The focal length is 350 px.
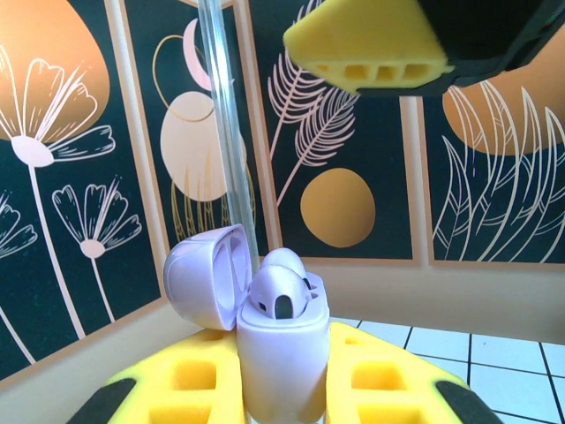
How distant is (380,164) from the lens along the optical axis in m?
0.718

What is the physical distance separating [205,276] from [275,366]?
22 millimetres

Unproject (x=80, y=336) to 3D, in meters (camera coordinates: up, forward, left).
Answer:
(-0.196, 0.551, 0.319)

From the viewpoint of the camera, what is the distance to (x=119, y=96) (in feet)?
2.064

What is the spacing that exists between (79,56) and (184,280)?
646 millimetres

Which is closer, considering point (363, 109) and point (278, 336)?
point (278, 336)

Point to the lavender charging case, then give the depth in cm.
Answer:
(274, 354), 6.6 cm

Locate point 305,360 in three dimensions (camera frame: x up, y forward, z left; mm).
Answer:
(-28, 66, -5)

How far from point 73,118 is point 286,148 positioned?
434mm

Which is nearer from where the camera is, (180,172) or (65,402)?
(65,402)

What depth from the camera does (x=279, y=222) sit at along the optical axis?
869 millimetres

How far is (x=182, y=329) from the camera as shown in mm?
734

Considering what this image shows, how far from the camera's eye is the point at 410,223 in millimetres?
712

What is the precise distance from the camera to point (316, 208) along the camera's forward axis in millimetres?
812

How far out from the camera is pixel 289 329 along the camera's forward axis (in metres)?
0.066

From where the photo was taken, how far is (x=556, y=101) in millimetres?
557

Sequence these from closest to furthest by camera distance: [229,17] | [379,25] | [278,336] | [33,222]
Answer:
[278,336]
[379,25]
[33,222]
[229,17]

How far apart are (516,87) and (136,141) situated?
2.217ft
